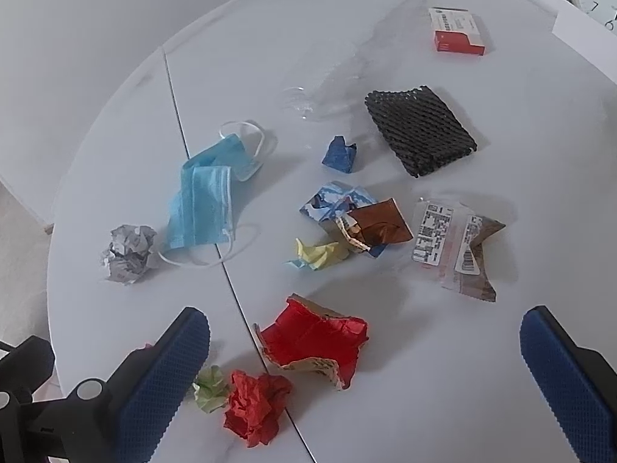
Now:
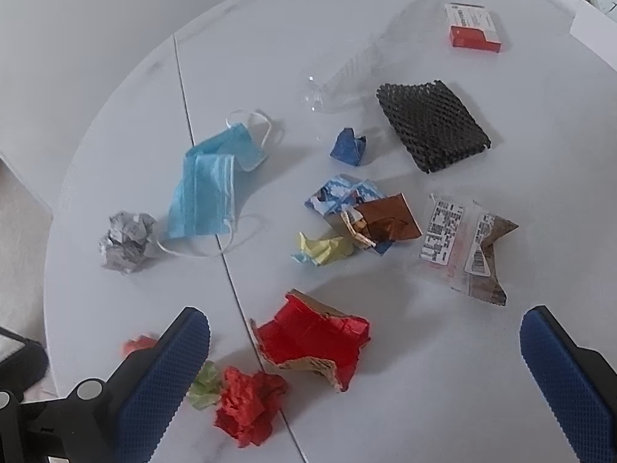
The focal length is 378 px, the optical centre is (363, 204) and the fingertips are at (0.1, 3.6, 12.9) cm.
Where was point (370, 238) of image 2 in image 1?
[364, 242]
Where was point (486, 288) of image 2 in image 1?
[476, 286]
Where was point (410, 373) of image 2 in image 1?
[408, 370]
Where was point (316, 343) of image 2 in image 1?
[316, 344]
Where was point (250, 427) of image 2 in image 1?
[258, 427]
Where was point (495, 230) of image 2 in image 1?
[483, 231]
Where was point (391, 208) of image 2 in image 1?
[383, 213]
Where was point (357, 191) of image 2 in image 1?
[350, 198]
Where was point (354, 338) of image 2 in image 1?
[353, 338]
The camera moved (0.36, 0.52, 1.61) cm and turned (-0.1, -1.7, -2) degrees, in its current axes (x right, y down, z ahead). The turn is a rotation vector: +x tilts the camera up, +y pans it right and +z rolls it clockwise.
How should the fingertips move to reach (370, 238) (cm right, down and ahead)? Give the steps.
Same point in image 1: (364, 242)
Lens distortion: small
With the camera's turn undone = (364, 242) rotated by (0.1, 1.7, 2) degrees = (374, 242)
Disparity in x = 374 − 370 = 4 px, too small to triangulate
Depth ≈ 32.4 cm
Right of the camera = (x − centre x) × depth / focal length = (370 − 363) × 32.4 / 378 = 0.6 cm
Down from the camera = (y − centre y) × depth / focal length = (238 − 204) × 32.4 / 378 = 2.9 cm
Offset = (right, down, depth) − fingertips = (0.6, 2.9, 32.4) − (0.1, 3.6, 12.9) = (0.5, -0.7, 19.5) cm
Would closing now pinch that exact spot? no
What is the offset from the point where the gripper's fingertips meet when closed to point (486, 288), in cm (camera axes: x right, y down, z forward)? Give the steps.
Same point in image 1: (476, 286)
Lens distortion: small
With the camera's turn undone = (476, 286) rotated by (0.1, 1.7, 2) degrees = (485, 290)
Disparity in y = 290 − 288 = 2 px, too small to triangulate
Depth ≈ 31.1 cm
Right of the camera ≈ 10.7 cm
Down from the camera ≈ 7.3 cm
Offset = (right, down, depth) − fingertips = (10.7, 7.3, 31.1) − (0.1, 3.6, 12.9) = (10.6, 3.7, 18.2) cm
Would closing now pinch that exact spot? no
